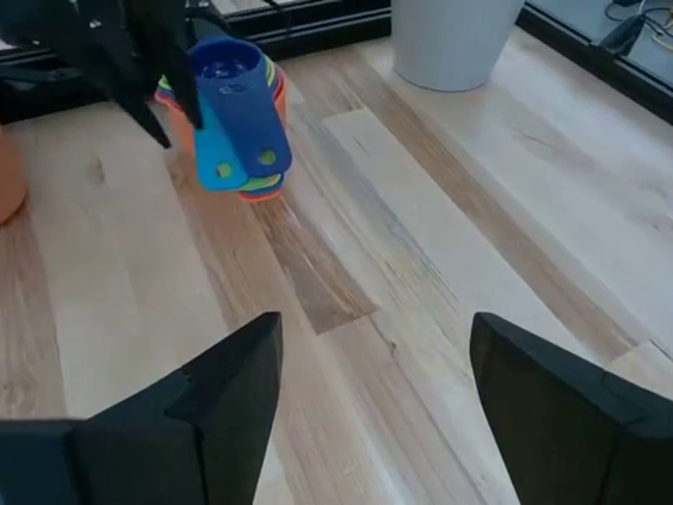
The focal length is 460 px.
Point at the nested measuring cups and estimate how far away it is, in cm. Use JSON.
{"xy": [233, 119], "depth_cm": 25.4}
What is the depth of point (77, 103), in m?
0.384
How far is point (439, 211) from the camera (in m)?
0.321
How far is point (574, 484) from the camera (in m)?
0.069
